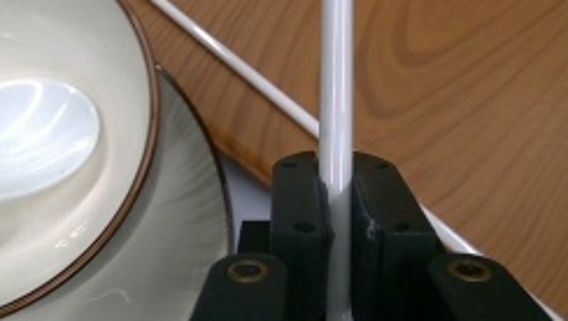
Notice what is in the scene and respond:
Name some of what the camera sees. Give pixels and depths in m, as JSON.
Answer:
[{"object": "chopstick", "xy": [336, 56], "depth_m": 0.105}, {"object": "white plate", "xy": [194, 224], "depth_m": 0.185}, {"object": "white spoon", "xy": [1, 145], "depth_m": 0.172}]

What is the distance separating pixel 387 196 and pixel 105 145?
12.5 centimetres

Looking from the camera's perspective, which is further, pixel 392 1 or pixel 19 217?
pixel 392 1

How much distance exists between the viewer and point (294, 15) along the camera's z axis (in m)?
0.221

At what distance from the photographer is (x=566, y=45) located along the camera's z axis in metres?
0.225

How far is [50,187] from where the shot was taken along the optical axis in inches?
7.10

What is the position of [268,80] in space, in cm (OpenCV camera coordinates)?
(-0.6, -3.3, 21.3)

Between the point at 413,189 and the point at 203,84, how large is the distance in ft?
0.315

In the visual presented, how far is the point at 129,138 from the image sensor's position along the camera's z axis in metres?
0.186

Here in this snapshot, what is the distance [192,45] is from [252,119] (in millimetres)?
41

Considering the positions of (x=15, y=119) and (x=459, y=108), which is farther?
(x=459, y=108)

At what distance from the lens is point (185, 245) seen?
0.186 m

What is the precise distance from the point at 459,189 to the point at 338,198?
12.1 centimetres

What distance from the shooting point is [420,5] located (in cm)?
22.5

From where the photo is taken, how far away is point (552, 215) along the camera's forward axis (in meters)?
0.206

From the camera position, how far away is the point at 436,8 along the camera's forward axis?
22.5 cm

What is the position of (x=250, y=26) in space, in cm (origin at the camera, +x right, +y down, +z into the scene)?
(-1.4, -5.6, 21.9)

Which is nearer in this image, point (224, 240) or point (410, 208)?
point (410, 208)
